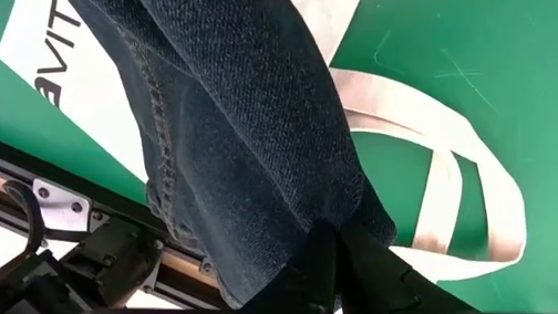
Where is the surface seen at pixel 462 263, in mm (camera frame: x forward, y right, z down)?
(246, 131, 76)

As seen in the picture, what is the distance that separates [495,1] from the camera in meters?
0.199

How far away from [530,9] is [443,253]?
16.5 centimetres

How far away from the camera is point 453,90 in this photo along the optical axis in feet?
0.725

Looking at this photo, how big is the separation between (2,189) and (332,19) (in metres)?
0.315

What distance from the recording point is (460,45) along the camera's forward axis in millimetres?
211

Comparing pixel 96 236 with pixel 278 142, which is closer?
pixel 278 142

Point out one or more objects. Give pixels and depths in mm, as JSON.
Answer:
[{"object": "white tote bag", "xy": [45, 72], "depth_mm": 272}]

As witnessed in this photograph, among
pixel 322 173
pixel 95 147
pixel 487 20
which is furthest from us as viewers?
pixel 95 147

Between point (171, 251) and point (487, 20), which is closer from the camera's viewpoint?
point (487, 20)

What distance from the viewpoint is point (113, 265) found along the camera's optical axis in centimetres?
24.6

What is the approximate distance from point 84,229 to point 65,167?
5.5 centimetres

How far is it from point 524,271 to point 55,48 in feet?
1.236

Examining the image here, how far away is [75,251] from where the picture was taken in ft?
0.808

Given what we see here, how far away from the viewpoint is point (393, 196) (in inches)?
9.99

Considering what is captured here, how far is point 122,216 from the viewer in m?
0.289

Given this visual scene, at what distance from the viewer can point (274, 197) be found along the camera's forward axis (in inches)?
4.85

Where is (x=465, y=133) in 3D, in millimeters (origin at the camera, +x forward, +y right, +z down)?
(225, 119, -15)
